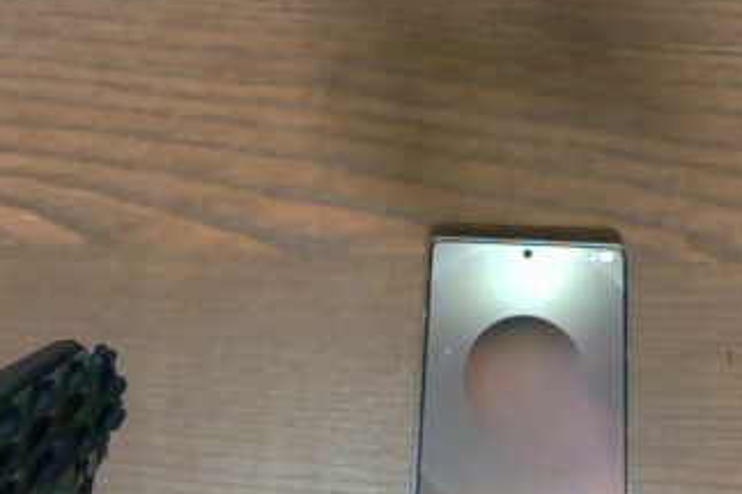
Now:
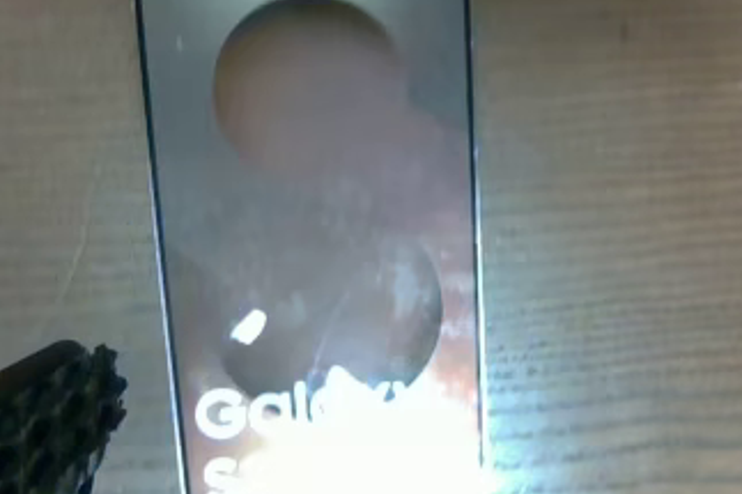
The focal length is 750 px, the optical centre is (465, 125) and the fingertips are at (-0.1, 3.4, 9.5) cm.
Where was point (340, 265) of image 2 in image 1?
out of view
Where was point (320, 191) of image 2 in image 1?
[523, 450]
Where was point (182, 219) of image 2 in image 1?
[434, 458]
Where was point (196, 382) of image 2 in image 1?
out of view
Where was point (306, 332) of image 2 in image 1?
out of view
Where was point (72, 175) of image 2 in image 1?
[364, 420]
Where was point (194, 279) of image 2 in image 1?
out of view
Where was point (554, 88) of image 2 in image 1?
[682, 393]
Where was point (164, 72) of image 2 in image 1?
[437, 358]
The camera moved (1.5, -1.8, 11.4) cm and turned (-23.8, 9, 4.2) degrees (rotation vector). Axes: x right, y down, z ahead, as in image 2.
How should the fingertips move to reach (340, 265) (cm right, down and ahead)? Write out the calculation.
Same point in image 1: out of view, so can't triangulate
Depth ~ 17.9 cm
Right of the camera = (x - centre x) * depth / focal length = (340 - 465) * 17.9 / 750 = -3.0 cm
Down from the camera = (y - centre y) * depth / focal length = (265 - 125) * 17.9 / 750 = 3.3 cm
Offset = (right, down, depth) - fingertips = (-3.0, 3.3, 17.9) - (-0.1, 3.4, 9.5) = (-2.9, -0.1, 8.4) cm
Is that point where the fingertips would close? no
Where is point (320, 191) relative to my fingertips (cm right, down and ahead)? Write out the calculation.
Same point in image 1: (523, 450)
Lens distortion: small
Without the rotation = (523, 450) rotated by (23.8, -9, -4.2) degrees = (414, 119)
Shift in x = 414 - 320 = 94 px
Pixels from centre = 414 - 465 = -51 px
Depth = (focal length * move right - pixels from centre * move ahead) / shift = (750 * 1.5 - (-51) * 11.4) / 94 = (1125 - (-581.4)) / 94 = 1706.4 / 94 = 18.2 cm
Right of the camera = (x - centre x) * depth / focal length = (320 - 465) * 18.2 / 750 = -3.5 cm
Down from the camera = (y - centre y) * depth / focal length = (191 - 125) * 18.2 / 750 = 1.6 cm
Offset = (right, down, depth) - fingertips = (-3.5, 1.6, 18.2) - (-0.1, 3.4, 9.5) = (-3.4, -1.8, 8.7) cm
Is that point where the fingertips would close? no
